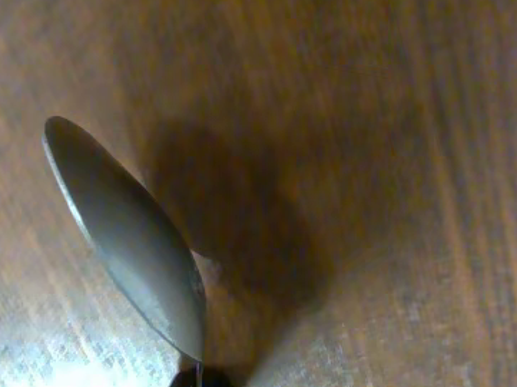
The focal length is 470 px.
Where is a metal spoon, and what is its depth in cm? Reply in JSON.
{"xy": [129, 231], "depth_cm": 7.0}
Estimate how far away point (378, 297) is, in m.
0.088
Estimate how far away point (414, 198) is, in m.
0.081
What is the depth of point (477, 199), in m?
0.080
